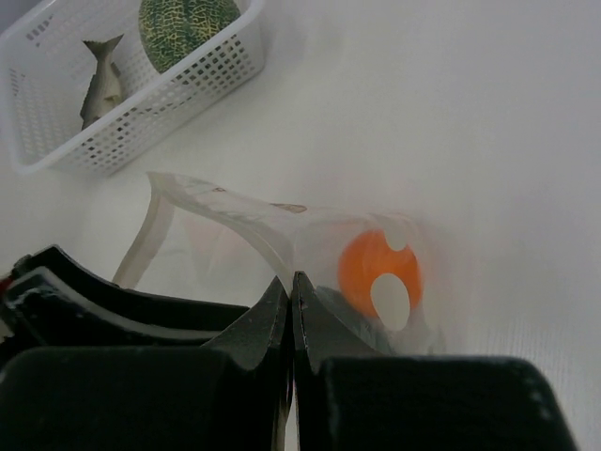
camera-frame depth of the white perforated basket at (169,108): 440 mm
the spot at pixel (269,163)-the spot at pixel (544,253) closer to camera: the spot at pixel (544,253)
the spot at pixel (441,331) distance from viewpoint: 326 mm
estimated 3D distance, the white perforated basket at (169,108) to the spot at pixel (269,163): 138 mm
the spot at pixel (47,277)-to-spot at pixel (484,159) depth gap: 250 mm
